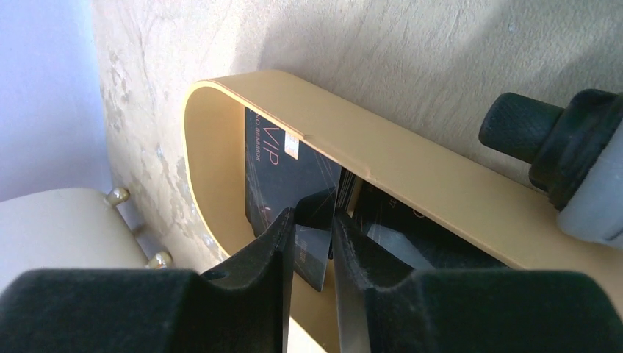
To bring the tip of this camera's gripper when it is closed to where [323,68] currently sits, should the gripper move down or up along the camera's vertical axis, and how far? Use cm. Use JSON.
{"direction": "up", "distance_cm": 6.5}

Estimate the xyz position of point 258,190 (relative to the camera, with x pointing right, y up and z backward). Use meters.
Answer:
(-0.031, -0.004, -0.169)

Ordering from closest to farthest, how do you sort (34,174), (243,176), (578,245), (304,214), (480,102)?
1. (578,245)
2. (480,102)
3. (304,214)
4. (243,176)
5. (34,174)

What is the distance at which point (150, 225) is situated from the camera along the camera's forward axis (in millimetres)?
468

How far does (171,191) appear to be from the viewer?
34.2 cm

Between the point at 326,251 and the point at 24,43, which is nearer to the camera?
the point at 326,251

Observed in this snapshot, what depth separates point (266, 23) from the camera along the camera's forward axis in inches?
6.03

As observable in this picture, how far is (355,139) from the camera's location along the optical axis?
0.335 ft

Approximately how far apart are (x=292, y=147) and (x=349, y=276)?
7.3cm

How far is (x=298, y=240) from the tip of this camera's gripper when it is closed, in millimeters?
17

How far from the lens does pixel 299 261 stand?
0.164 metres

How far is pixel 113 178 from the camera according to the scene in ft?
1.700

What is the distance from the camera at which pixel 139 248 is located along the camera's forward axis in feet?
1.547

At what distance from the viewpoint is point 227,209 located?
191 millimetres

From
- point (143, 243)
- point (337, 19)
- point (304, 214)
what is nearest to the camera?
point (337, 19)

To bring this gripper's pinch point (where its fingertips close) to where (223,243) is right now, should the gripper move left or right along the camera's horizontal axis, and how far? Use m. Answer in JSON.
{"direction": "left", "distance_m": 0.052}

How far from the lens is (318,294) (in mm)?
165

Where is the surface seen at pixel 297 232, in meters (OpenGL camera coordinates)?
(-0.010, -0.024, -0.155)

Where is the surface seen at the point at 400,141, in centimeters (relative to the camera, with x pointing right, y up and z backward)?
(2.7, 1.3, -10.5)

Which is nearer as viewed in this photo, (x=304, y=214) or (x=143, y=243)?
(x=304, y=214)

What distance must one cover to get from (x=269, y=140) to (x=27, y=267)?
38.7cm

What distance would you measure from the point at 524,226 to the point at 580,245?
1.3 centimetres

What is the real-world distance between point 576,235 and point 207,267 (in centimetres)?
35.1

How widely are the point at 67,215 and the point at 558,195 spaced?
20.13 inches

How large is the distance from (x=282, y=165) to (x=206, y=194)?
0.205 ft

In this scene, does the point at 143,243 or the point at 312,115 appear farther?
the point at 143,243

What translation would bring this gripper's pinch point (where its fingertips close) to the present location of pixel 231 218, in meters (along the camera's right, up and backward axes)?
(-0.050, -0.006, -0.041)
